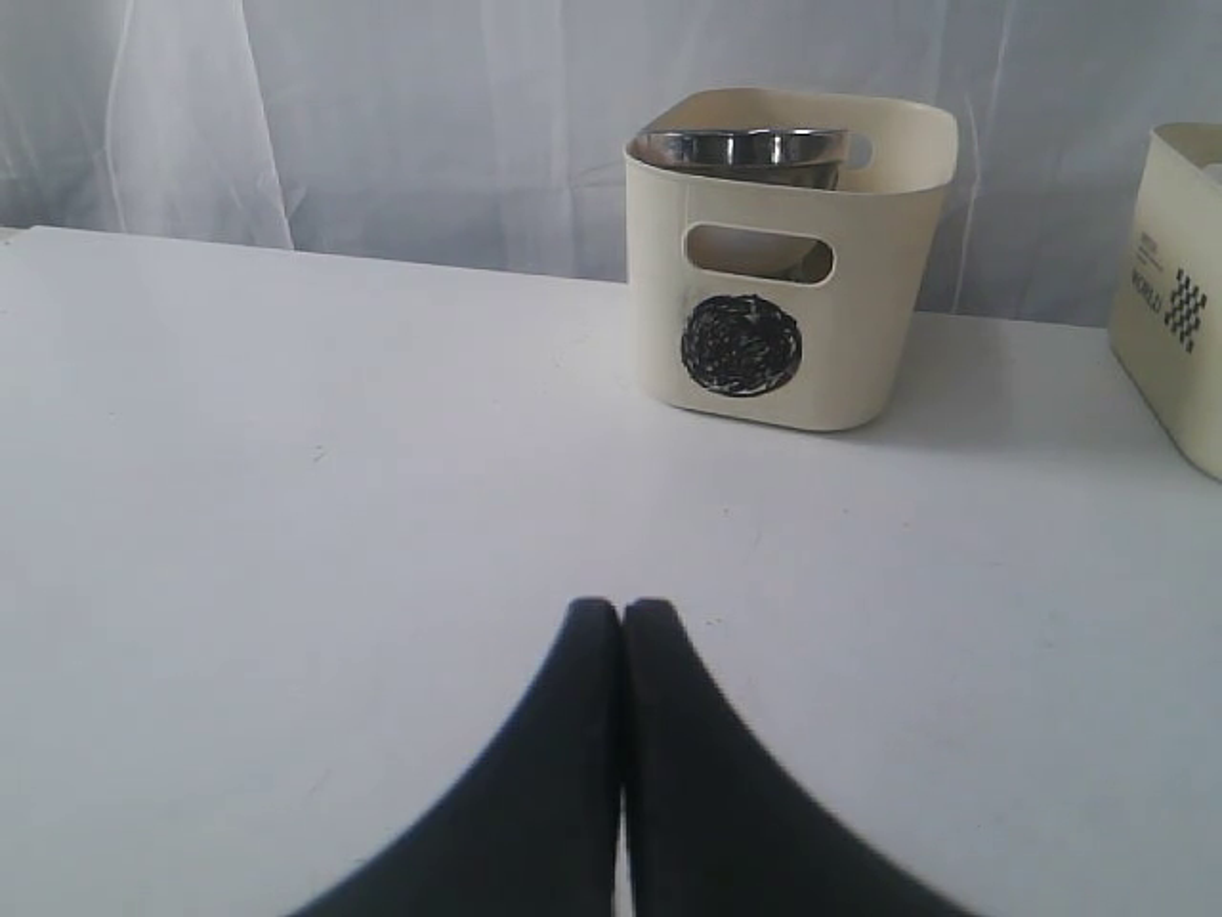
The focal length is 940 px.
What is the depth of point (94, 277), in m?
0.799
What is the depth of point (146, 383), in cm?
62.9
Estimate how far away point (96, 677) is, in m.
0.384
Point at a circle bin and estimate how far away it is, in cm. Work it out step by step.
Pixel: (787, 287)
Opposite edges: (627, 247), (924, 270)
Span in pixels = √((924 − 627)² + (270 − 247)²) = 298 px
Physical span ≈ 18.1 cm
Distance = focal length × physical span ÷ span in pixels = 940 × 18.1 ÷ 298 = 57.1 cm
